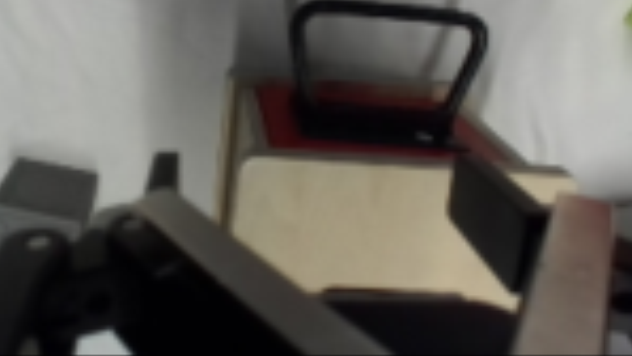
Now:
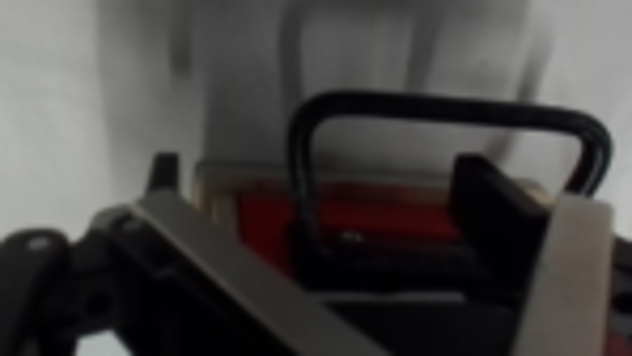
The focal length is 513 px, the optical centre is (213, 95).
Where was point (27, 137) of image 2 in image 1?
[115, 49]
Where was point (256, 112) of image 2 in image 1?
[269, 30]
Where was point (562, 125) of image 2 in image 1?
[456, 19]
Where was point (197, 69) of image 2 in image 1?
[230, 0]
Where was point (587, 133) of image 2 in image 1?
[472, 24]
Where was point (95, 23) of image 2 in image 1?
out of view
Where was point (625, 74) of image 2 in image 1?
[514, 3]
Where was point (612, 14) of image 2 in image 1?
out of view
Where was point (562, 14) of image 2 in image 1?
out of view
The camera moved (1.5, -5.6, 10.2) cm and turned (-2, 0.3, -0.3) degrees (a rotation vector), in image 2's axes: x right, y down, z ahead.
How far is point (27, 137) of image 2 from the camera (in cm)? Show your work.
In image 1: (115, 49)
Lens distortion: small
Corrected for the turn = (115, 49) rotated by (2, -0.3, 0.3) degrees = (112, 30)
Shift in y = 30 - 137 = -107 px
Pixels from centre = 30 - 95 = -65 px
Depth = (focal length · move down - pixels from centre · move ahead) / shift = (513 · (-5.6) - (-65) · 10.2) / (-107) = (-2872.8 - (-663)) / (-107) = -2209.8 / (-107) = 20.7 cm
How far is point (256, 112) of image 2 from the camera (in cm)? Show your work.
In image 1: (269, 30)
Lens distortion: small
Corrected for the turn = (269, 30) rotated by (2, -0.3, 0.3) degrees = (267, 12)
Shift in y = 12 - 112 = -100 px
Pixels from centre = 12 - 95 = -83 px
Depth = (focal length · move down - pixels from centre · move ahead) / shift = (513 · (-5.6) - (-83) · 10.2) / (-100) = (-2872.8 - (-846.6)) / (-100) = -2026.2 / (-100) = 20.3 cm
